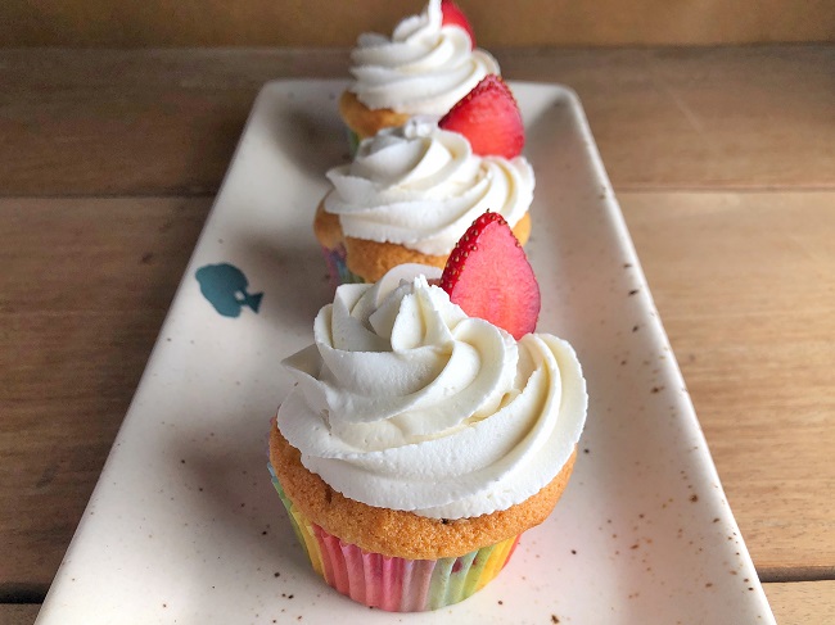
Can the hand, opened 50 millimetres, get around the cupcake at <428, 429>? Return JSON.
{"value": false}
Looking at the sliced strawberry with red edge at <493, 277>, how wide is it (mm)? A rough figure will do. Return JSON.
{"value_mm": 21}
